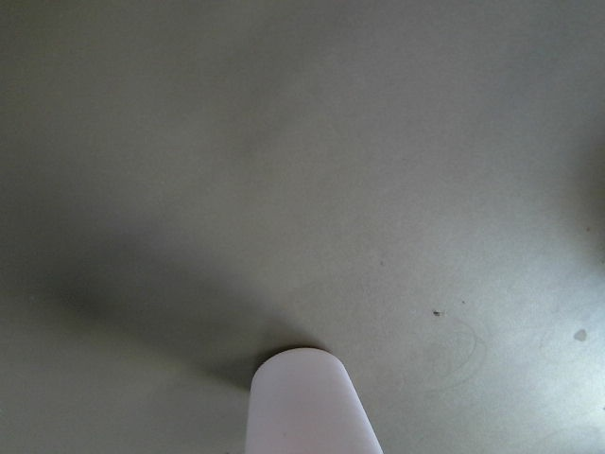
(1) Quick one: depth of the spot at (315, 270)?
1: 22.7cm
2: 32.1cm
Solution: 1
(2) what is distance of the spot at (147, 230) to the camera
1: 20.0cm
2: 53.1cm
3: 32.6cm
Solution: 1
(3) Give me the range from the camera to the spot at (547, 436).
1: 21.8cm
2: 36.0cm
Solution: 2
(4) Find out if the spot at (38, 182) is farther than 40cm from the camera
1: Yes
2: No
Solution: 2
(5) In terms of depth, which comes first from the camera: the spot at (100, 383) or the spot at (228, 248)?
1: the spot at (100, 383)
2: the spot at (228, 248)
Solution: 2
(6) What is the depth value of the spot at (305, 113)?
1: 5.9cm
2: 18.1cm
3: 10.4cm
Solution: 2
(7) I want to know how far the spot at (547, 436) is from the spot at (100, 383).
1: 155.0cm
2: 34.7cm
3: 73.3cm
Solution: 2
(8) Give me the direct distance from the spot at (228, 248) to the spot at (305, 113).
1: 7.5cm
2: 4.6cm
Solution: 1
